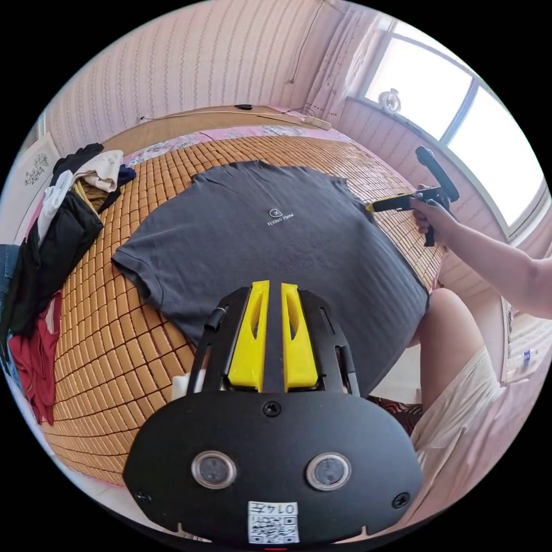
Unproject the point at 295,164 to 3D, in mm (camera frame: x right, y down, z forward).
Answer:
(57, -332, 421)

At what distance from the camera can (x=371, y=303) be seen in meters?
0.25

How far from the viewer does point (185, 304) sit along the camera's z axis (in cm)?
19.5

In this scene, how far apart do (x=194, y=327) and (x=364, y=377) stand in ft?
0.82

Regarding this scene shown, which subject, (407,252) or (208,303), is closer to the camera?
(208,303)

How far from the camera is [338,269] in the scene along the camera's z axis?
0.874 ft

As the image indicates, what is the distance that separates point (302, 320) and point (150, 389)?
21.8 cm

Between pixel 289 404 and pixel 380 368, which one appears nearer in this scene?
pixel 289 404

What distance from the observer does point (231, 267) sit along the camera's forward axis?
0.766ft

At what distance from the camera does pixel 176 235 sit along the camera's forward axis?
240mm

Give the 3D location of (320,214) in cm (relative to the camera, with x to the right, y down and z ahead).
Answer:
(9.3, -12.9, 32.4)

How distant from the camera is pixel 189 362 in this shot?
0.554 feet

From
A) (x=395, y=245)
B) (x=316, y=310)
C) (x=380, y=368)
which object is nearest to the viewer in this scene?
(x=316, y=310)

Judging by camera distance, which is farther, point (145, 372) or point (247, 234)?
point (247, 234)

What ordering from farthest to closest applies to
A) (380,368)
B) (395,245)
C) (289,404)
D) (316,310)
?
(395,245) → (380,368) → (316,310) → (289,404)

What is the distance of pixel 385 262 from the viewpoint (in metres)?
0.30

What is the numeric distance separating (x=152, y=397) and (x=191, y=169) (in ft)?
1.58

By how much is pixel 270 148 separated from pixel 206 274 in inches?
19.49

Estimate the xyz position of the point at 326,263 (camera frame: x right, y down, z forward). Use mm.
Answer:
(84, -21, 267)

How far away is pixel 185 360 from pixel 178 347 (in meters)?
0.02

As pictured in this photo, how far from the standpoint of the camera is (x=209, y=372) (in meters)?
0.06

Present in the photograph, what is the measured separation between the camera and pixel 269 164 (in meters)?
0.37

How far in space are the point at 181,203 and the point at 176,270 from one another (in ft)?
0.51
